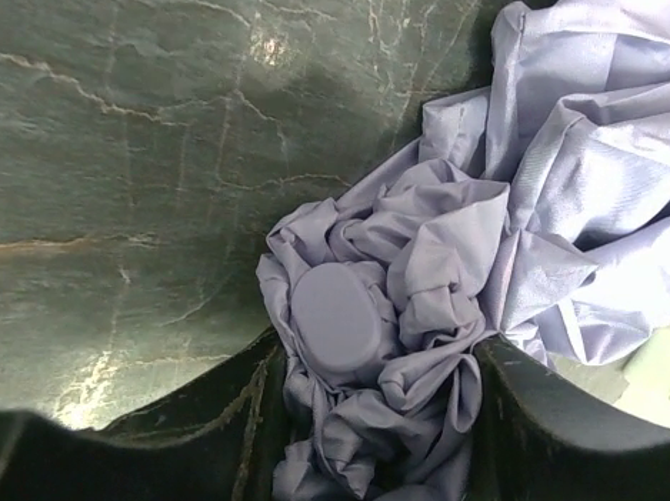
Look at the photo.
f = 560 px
(1) Length of the straight line joining the spot at (x=295, y=341) and the crumpled satin-like lavender-white umbrella at (x=609, y=187)?
Solution: 8.1cm
(2) In the actual world, the spot at (x=266, y=391) is how far from the spot at (x=410, y=103)?
Solution: 7.4cm
(3) Where along the depth axis is the crumpled satin-like lavender-white umbrella at (x=609, y=187), counting from the camera?
Solution: 12.7cm
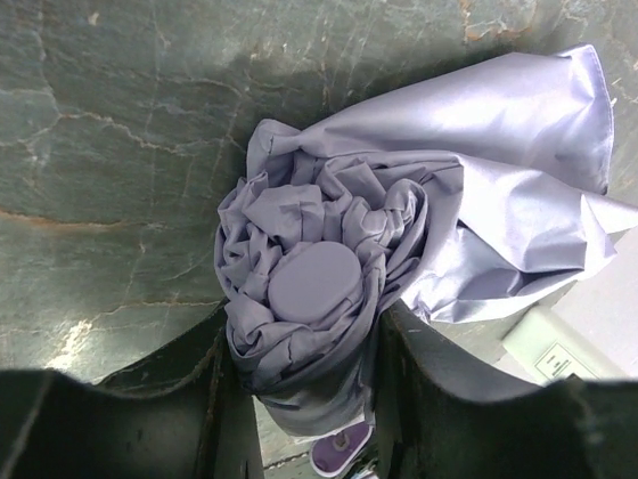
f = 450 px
(4) Length of the straight line joining the umbrella at (x=461, y=176) and the spot at (x=106, y=321)?
Solution: 12.0cm
(5) In the actual world, the spot at (x=48, y=219) is how far from the spot at (x=283, y=47)?
Solution: 7.1cm
(6) Where along the depth axis is the umbrella at (x=461, y=176), counting from the camera?
Solution: 13.9cm
